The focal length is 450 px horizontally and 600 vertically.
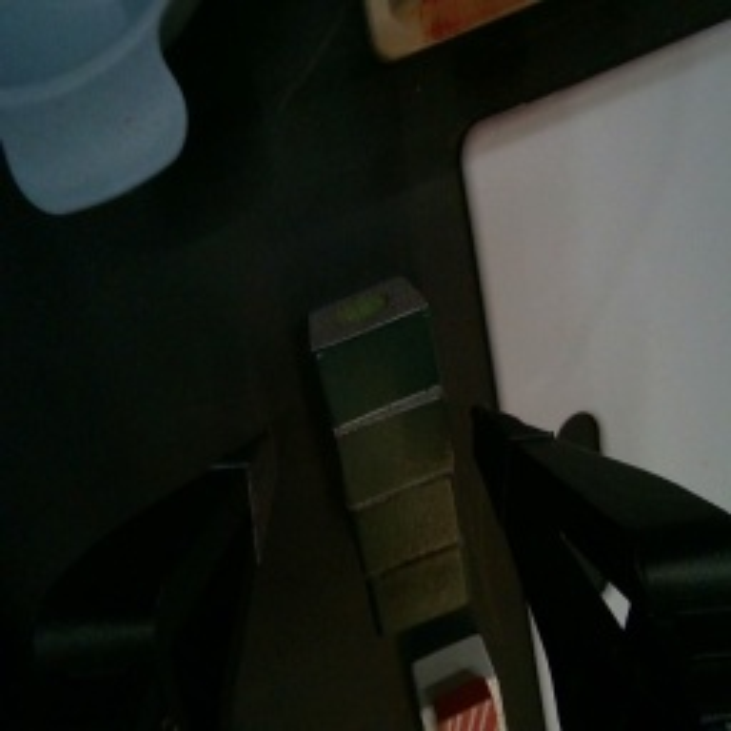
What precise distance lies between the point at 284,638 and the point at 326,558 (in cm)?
3.6

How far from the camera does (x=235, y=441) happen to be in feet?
0.578

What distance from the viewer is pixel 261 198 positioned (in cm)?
15.6

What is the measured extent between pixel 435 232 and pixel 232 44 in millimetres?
83

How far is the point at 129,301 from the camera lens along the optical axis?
160 mm

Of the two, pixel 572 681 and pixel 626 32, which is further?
pixel 626 32

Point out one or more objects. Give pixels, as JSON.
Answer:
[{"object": "sushi roll", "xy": [381, 461]}]

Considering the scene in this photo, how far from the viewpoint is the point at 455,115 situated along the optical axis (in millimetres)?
156

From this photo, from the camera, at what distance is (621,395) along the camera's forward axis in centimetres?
18.9

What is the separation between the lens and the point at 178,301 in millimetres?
162

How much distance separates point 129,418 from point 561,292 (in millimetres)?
171

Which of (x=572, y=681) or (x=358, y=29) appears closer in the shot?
(x=572, y=681)

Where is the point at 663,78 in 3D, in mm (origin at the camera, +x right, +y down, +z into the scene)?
(108, -79, 161)

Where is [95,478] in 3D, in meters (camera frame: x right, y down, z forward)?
(-0.106, 0.032, 0.174)

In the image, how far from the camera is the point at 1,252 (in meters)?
0.152

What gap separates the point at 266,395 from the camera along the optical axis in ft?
0.569

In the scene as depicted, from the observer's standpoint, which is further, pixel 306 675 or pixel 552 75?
pixel 306 675
